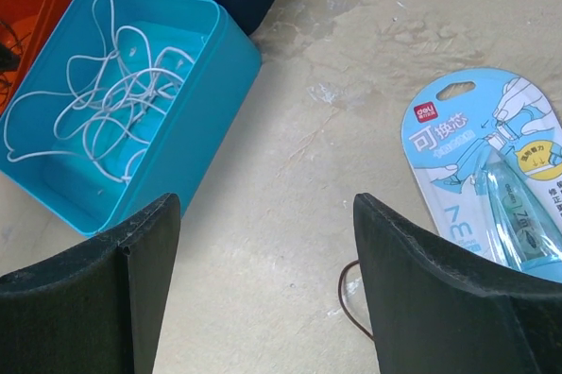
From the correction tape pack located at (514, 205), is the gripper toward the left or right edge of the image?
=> left
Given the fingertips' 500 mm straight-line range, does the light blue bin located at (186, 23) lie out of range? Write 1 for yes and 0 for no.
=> 0
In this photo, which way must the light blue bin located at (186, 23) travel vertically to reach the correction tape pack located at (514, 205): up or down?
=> down
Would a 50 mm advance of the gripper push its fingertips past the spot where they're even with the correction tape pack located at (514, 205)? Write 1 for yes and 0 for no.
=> 1
